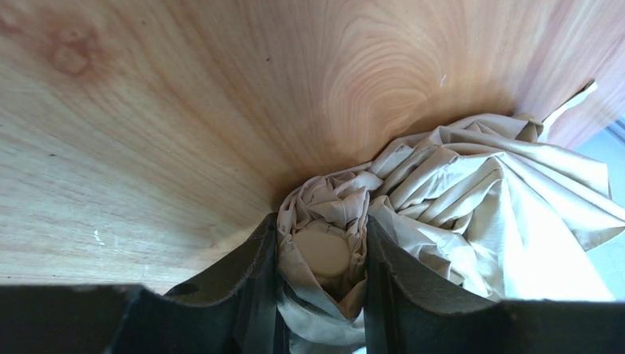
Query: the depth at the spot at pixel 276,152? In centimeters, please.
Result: Depth: 11.6 centimeters.
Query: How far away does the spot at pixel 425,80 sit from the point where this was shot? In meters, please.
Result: Close to 0.132 meters.
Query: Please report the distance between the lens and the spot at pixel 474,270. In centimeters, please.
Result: About 18.2 centimeters from the camera.
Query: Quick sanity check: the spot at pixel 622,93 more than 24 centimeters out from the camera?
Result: yes
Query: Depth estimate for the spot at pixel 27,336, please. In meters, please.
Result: Approximately 0.031 meters.
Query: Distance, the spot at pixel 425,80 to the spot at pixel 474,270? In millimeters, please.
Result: Somewhere around 110 millimeters.
